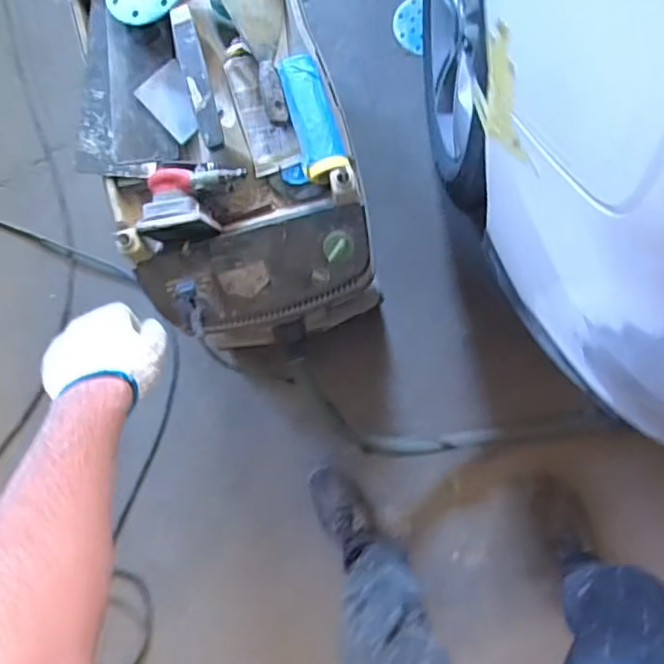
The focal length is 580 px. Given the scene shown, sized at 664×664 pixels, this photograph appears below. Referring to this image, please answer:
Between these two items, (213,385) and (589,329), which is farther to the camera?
(213,385)

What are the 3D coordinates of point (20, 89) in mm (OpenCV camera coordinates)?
(-734, -572, 1372)

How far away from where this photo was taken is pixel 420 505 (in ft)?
3.87

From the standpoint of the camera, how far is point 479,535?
1143mm

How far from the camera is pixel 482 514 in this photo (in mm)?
1148

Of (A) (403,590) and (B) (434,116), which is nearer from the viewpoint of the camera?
(A) (403,590)

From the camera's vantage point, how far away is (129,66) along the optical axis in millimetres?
805

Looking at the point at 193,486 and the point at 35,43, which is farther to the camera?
the point at 35,43

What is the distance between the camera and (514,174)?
66.5 cm

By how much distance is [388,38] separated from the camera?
1298 mm

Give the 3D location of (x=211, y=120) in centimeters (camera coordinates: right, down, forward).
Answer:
(-15.4, -27.1, 74.5)

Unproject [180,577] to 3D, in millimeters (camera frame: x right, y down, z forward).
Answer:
(-313, 507, 1200)

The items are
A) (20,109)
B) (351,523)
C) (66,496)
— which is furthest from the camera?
(20,109)

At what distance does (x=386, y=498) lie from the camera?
1.18 metres

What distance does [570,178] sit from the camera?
0.57m

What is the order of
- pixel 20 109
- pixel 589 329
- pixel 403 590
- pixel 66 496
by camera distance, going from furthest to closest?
pixel 20 109, pixel 403 590, pixel 589 329, pixel 66 496

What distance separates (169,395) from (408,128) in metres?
0.76

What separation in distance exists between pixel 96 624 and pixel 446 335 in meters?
1.02

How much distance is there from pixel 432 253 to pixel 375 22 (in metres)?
0.55

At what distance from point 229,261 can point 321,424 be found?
0.37m

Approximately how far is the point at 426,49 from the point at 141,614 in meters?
1.30

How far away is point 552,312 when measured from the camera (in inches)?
28.40

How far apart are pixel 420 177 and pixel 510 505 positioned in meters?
0.69
